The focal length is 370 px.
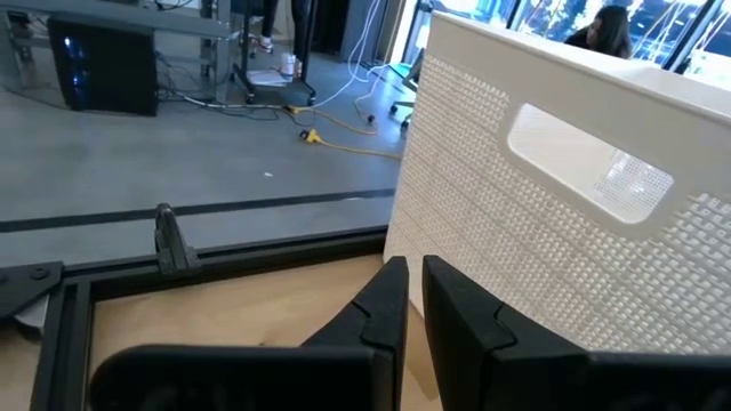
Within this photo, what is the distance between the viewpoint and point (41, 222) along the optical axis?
1.300 metres

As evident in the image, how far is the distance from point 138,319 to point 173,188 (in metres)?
1.592

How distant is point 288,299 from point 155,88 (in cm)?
235.6

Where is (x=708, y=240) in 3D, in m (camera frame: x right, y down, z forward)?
(0.112, 0.010, 0.121)

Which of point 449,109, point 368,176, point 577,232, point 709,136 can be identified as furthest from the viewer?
point 368,176

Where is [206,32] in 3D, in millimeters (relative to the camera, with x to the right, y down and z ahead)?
(-1012, -1098, 2279)

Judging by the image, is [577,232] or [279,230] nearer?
[577,232]

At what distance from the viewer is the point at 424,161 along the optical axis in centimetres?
25.0

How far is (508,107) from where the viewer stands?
0.598 feet

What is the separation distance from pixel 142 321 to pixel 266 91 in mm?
2638

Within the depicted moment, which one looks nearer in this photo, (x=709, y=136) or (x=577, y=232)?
(x=709, y=136)

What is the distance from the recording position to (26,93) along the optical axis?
2.019 metres

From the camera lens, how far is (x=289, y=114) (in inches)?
104.79

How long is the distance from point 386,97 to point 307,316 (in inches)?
134.52

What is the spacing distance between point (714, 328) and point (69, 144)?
2245mm

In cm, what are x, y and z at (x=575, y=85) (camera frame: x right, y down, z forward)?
(8.4, -5.1, 15.0)

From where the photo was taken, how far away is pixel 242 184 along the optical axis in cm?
179.6

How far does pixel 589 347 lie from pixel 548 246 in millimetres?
48

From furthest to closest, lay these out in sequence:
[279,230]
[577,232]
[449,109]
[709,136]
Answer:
[279,230] > [449,109] > [577,232] > [709,136]

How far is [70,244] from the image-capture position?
1255mm

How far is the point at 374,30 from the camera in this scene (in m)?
3.830

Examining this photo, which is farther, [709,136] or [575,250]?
[575,250]

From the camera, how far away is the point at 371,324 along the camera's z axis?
2.55 inches
